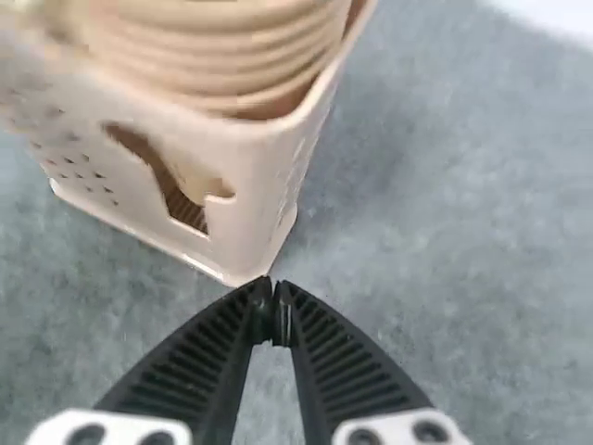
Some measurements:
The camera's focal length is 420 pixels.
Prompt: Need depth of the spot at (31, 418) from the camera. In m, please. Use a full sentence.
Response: The spot at (31, 418) appears at a camera distance of 0.213 meters.

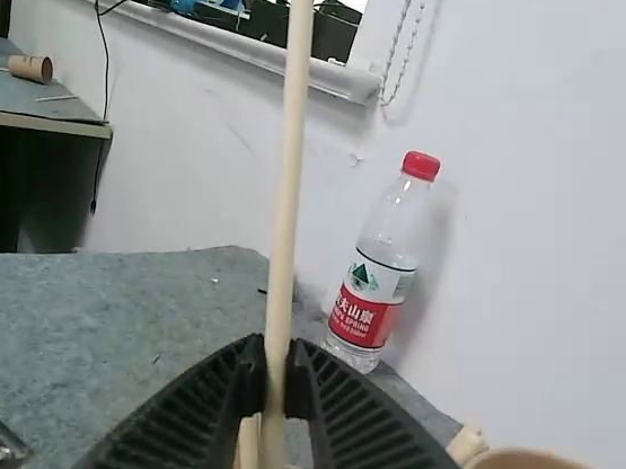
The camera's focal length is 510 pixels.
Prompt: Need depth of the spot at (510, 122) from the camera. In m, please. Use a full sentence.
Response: The spot at (510, 122) appears at a camera distance of 0.489 meters.

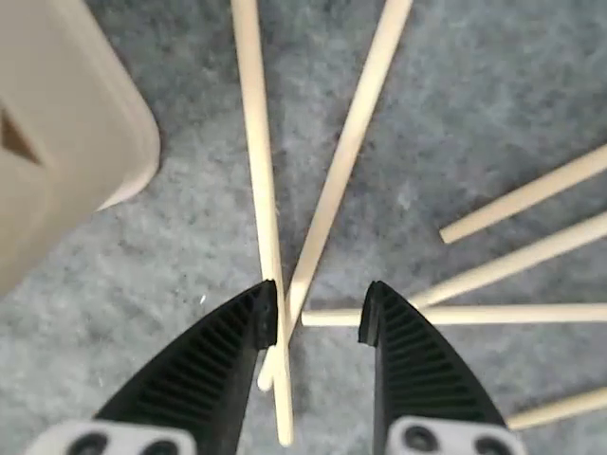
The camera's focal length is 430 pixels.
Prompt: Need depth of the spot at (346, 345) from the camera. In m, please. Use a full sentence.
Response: The spot at (346, 345) appears at a camera distance of 0.153 meters.

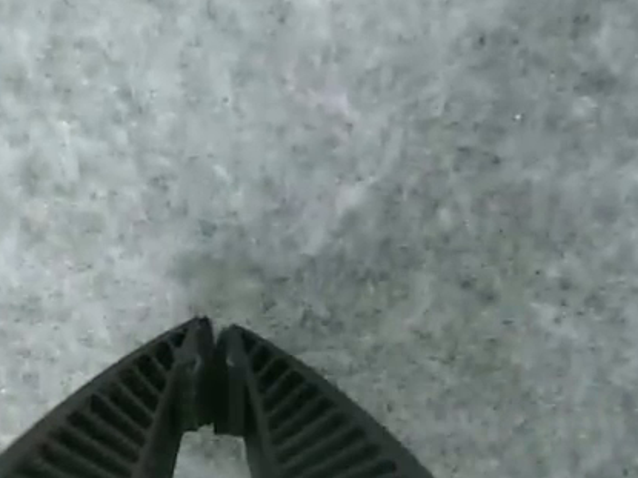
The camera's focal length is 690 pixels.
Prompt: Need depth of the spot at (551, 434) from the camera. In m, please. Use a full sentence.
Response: The spot at (551, 434) appears at a camera distance of 0.135 meters.

